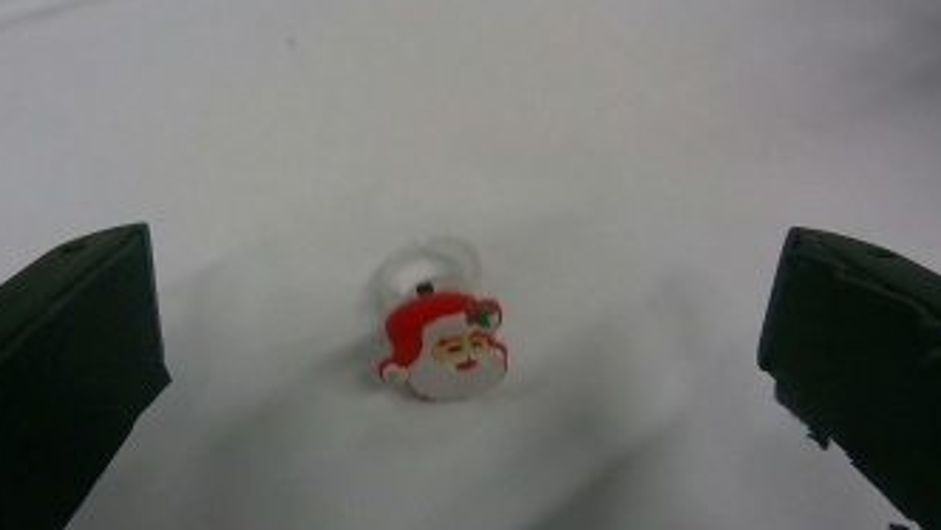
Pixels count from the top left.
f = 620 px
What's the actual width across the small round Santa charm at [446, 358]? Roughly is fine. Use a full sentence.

A gripper closing on the small round Santa charm at [446, 358] needs an opening of about 2 centimetres.

